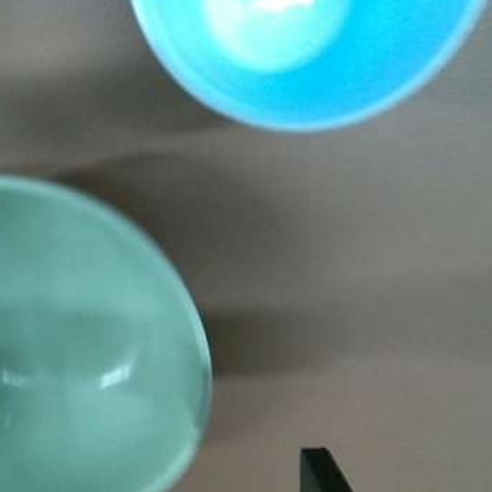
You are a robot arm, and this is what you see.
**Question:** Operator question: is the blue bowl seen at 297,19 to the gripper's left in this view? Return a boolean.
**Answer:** False

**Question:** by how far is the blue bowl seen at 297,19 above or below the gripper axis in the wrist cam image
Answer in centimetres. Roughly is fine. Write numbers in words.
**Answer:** Fourteen centimetres up

